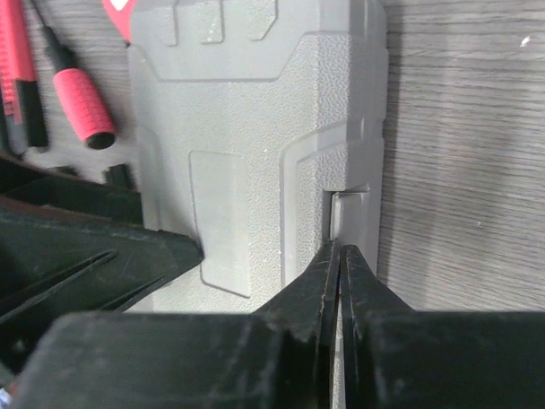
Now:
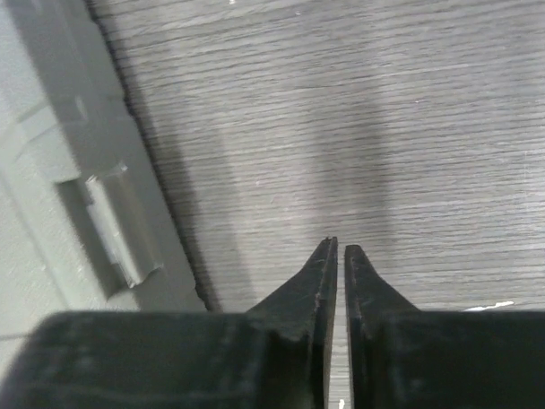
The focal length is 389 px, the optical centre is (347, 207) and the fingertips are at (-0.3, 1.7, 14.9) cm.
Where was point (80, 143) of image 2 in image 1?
[353, 160]
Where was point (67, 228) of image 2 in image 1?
[318, 230]
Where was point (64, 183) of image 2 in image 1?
[329, 192]
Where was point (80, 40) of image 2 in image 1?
[377, 66]
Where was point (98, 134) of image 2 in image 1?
[364, 154]
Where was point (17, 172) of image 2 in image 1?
[297, 171]
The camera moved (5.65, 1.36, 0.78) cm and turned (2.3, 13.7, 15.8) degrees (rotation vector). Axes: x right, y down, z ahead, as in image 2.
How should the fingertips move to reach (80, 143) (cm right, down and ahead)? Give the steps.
Same point in image 1: (353, 160)
Lens distortion: small
Without the rotation = (353, 160) rotated by (-2.3, -13.7, -15.8) degrees = (248, 188)
Parallax in x = 248 − 80 = 168 px
Pixels from centre = 248 − 347 = -99 px
Depth = (focal length × move right − pixels from centre × move ahead) / parallax = (389 × 5.65 − (-99) × 0.78) / 168 = (2197.85 − (-77.22)) / 168 = 2275.07 / 168 = 13.5 cm
Right of the camera ≈ -9.4 cm
Down from the camera ≈ -2.3 cm
Offset = (right, down, depth) − fingertips = (-9.4, -2.3, 13.5) − (-0.3, 1.7, 14.9) = (-9.1, -4.0, -1.4) cm
Is that point where the fingertips would close? no
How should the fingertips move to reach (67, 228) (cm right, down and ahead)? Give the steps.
Same point in image 1: (318, 230)
Lens distortion: small
Without the rotation = (318, 230) rotated by (-2.3, -13.7, -15.8) degrees = (232, 268)
Parallax in x = 232 − 67 = 165 px
Pixels from centre = 232 − 347 = -115 px
Depth = (focal length × move right − pixels from centre × move ahead) / parallax = (389 × 5.65 − (-115) × 0.78) / 165 = (2197.85 − (-89.7)) / 165 = 2287.55 / 165 = 13.9 cm
Right of the camera = (x − centre x) × depth / focal length = (67 − 347) × 13.9 / 389 = -10.0 cm
Down from the camera = (y − centre y) × depth / focal length = (228 − 207) × 13.9 / 389 = 0.8 cm
Offset = (right, down, depth) − fingertips = (-10.0, 0.8, 13.9) − (-0.3, 1.7, 14.9) = (-9.7, -0.9, -1.0) cm
Is that point where the fingertips would close? no
